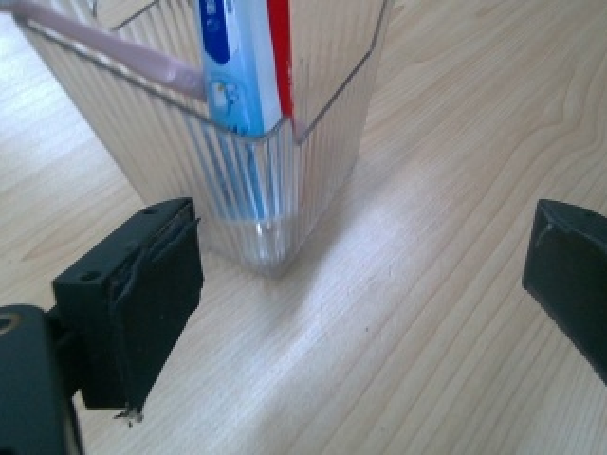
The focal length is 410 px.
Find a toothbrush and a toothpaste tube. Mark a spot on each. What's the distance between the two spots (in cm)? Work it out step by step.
Toothbrush: at (152, 63), depth ≈ 16.2 cm
Toothpaste tube: at (236, 93), depth ≈ 16.4 cm
Gap in the image plane ≈ 3.5 cm
Depth gap = 16.4 - 16.2 = 0.2 cm
Distance = √(gap in the image plane² + depth gap²) = √(3.5² + 0.2²) = 3.5 cm
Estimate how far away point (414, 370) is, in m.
0.19
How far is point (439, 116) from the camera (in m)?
0.28
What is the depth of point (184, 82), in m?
0.17
